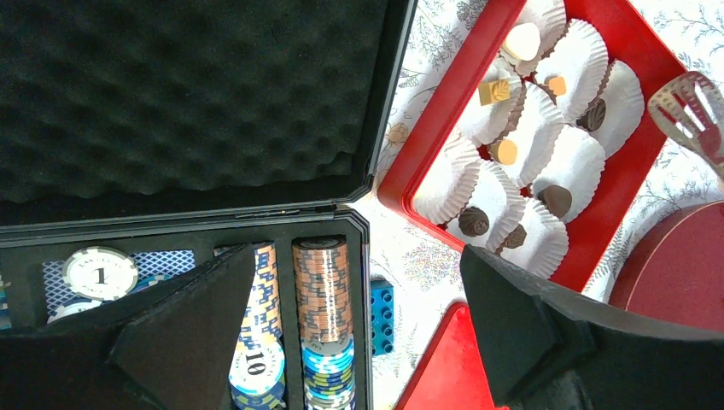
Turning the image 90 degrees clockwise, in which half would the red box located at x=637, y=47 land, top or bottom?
bottom
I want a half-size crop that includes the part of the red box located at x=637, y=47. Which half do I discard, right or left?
left
